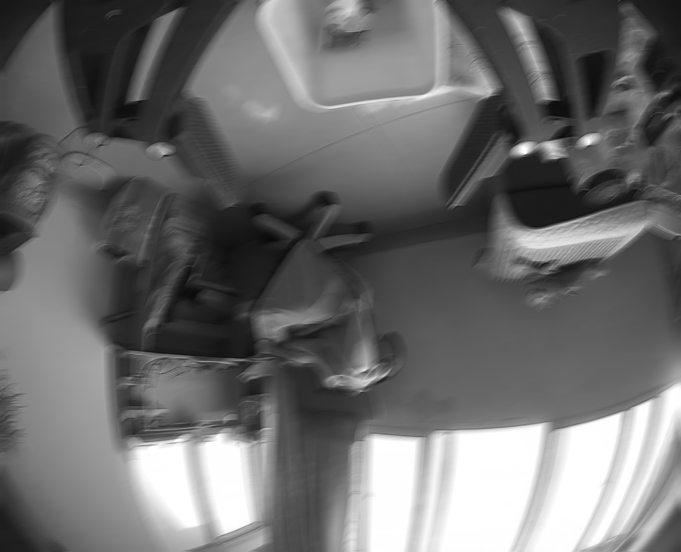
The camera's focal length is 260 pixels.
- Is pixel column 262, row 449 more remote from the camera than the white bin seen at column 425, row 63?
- yes
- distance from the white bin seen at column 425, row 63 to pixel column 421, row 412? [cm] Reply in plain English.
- Between the white bin seen at column 425, row 63 and pixel column 421, row 412, the distance is 134.1 cm.
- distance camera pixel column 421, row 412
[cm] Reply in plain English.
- The camera sees pixel column 421, row 412 at a depth of 112.7 cm.
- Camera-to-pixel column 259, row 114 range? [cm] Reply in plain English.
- In this image, the depth of pixel column 259, row 114 is roughly 63.1 cm.
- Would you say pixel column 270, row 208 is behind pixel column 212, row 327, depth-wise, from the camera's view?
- no
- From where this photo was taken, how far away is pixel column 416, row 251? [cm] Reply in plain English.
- The z-distance from the camera to pixel column 416, row 251 is 134.4 cm.
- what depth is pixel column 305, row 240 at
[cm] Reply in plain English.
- Pixel column 305, row 240 has a depth from the camera of 89.7 cm.
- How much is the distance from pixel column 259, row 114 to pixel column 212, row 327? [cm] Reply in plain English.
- The distance of pixel column 259, row 114 from pixel column 212, row 327 is about 116.8 cm.
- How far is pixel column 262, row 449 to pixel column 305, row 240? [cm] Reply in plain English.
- The real-world distance between pixel column 262, row 449 and pixel column 305, row 240 is approximately 164.6 cm.
